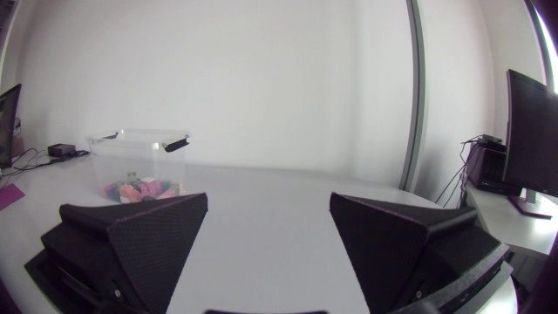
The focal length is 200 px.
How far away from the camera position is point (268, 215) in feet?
1.506

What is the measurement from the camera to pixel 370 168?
84.0 centimetres

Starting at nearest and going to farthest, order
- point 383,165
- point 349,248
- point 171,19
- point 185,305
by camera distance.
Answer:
point 349,248, point 185,305, point 171,19, point 383,165

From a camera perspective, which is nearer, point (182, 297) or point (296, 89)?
point (182, 297)

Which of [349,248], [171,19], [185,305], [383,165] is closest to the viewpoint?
[349,248]

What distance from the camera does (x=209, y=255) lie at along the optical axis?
0.299 m

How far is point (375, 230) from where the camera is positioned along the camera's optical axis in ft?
0.198

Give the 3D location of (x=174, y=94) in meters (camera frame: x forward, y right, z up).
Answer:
(0.745, -0.404, 0.220)

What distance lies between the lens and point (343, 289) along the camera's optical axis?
0.763 feet

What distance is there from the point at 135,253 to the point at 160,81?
2.858ft

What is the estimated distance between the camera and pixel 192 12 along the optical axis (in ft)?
2.198

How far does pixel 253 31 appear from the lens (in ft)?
2.310

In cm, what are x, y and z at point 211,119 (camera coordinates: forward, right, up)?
(77.3, -24.1, 11.3)

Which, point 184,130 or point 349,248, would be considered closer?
point 349,248

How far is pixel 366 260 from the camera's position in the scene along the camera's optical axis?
63 millimetres

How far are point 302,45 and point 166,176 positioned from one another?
67.9 centimetres

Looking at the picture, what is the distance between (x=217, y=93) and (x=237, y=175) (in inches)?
13.10

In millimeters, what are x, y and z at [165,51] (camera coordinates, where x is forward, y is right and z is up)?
(702, -460, 417)

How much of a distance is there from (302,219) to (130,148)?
1.364ft

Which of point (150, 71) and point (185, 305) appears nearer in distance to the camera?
point (185, 305)

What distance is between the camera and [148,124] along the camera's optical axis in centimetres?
76.5

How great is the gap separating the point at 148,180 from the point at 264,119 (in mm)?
508

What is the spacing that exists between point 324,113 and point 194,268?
2.318ft
